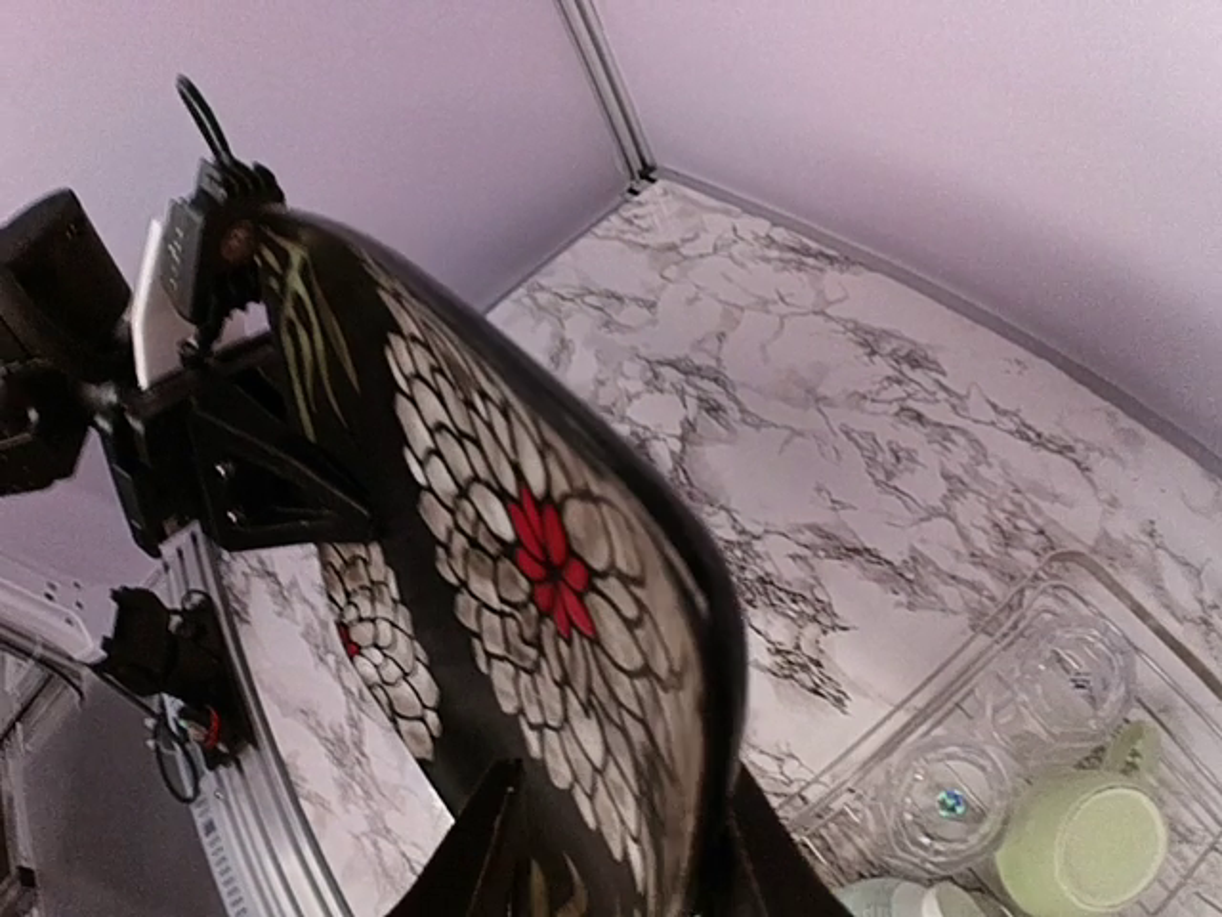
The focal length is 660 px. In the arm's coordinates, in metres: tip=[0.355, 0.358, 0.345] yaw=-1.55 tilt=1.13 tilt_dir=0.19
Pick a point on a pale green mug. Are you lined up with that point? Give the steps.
Pale green mug: pixel (1083, 845)
Spot straight below the gripper: (783, 839)
Gap right in the image ≈ 0.142 m
Gap up in the image ≈ -0.035 m
Image right, in the arm's axes = (cos(yaw), sin(yaw)) = (cos(-1.55), sin(-1.55)) = (0.021, -1.000)
Image up, in the arm's axes = (-sin(yaw), cos(yaw)) = (1.000, 0.021)
Move = gap right · image right + gap up · image up = 0.142 · (0.021, -1.000) + (-0.035) · (1.000, 0.021) = (-0.032, -0.143) m
Goal = tip + move = (0.355, 0.358) + (-0.032, -0.143) = (0.323, 0.215) m
Length of the move = √((-0.032)² + (-0.143)²) = 0.147 m
Lined up (within 0.02 m)? 0.147 ≥ 0.02, so no
